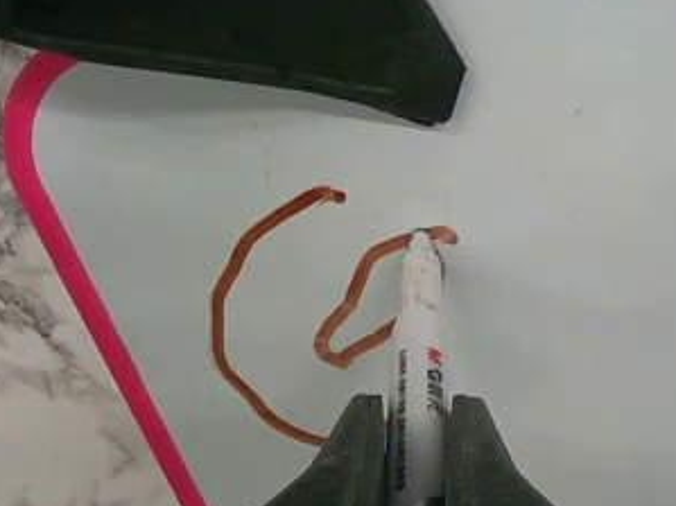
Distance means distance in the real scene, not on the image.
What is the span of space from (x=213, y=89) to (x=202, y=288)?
0.138ft

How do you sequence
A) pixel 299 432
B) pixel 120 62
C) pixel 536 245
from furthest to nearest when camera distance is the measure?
pixel 299 432 > pixel 536 245 > pixel 120 62

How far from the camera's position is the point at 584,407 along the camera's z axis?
199 mm

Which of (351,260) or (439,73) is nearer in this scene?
(439,73)

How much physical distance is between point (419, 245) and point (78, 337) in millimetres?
225

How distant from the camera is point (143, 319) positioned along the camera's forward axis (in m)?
0.195

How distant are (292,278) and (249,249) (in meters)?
0.011

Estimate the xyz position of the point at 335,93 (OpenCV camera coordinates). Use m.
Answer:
(0.000, -0.029, 0.165)

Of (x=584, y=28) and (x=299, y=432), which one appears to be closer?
(x=584, y=28)

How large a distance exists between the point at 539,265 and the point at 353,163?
0.147 ft

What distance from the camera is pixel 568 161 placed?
17.7cm

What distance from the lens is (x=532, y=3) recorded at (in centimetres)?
16.6

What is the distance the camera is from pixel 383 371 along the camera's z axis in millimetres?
197

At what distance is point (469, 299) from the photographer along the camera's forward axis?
0.622 ft

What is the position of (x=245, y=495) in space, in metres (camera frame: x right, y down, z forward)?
(-0.022, 0.058, 0.212)

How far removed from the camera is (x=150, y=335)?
197 millimetres

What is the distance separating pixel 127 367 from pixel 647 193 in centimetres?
11.7

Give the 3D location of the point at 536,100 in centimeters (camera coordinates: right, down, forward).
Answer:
(3.9, -3.0, 17.3)

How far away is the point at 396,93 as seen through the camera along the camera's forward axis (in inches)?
6.49

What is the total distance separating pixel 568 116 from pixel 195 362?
0.095m

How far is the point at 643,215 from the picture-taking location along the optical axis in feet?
0.593

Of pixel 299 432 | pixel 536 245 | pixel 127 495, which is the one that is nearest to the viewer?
pixel 536 245

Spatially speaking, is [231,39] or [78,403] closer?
[231,39]
